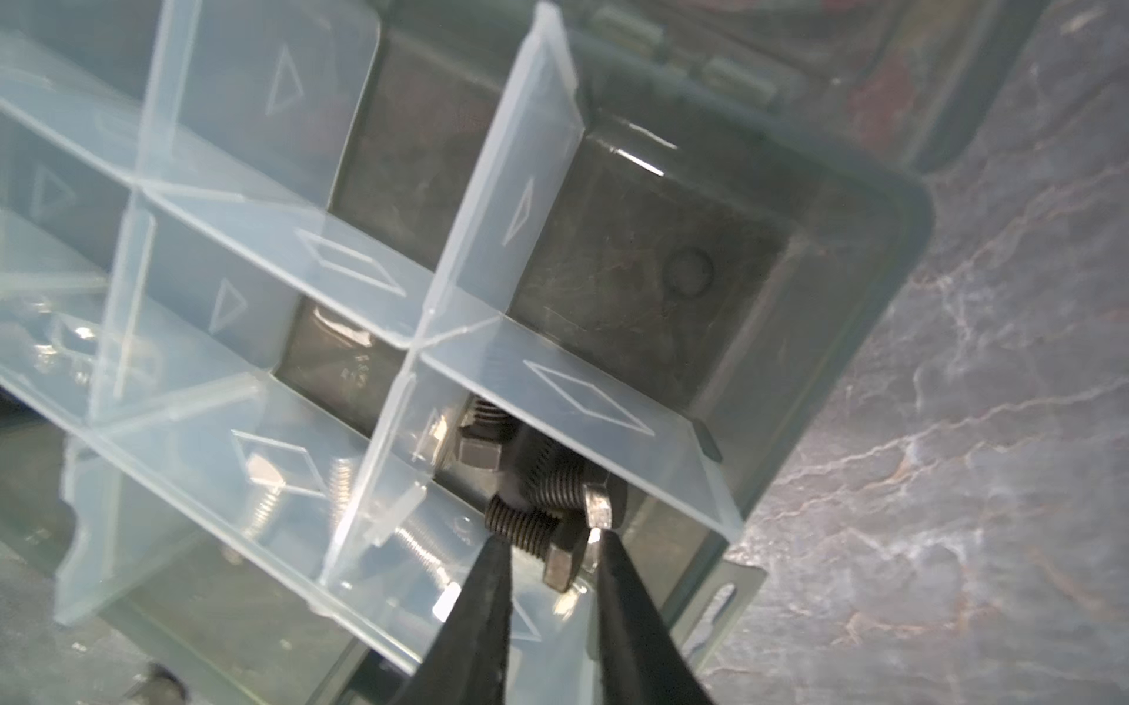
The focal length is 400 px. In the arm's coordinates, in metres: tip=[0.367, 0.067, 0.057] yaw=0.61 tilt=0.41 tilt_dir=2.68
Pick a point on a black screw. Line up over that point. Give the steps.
Black screw: pixel (560, 565)
Going straight down, the gripper lands at: (568, 506)
Offset right in the picture ≈ -0.002 m
Offset up in the picture ≈ -0.015 m
Picture right, in the arm's axes = (cos(yaw), sin(yaw)) = (cos(0.61), sin(0.61)) = (0.820, 0.573)
Picture up, in the arm's axes = (-sin(yaw), cos(yaw)) = (-0.573, 0.820)
Move = offset right * picture right + offset up * picture up = -0.002 * (0.820, 0.573) + (-0.015) * (-0.573, 0.820) = (0.007, -0.013) m
Target = tip + move = (0.367, 0.067) + (0.007, -0.013) = (0.374, 0.054) m
Distance to move = sqrt(0.007^2 + (-0.013)^2) = 0.015 m
Lined up already (within 0.02 m)? 0.015 < 0.02, so yes
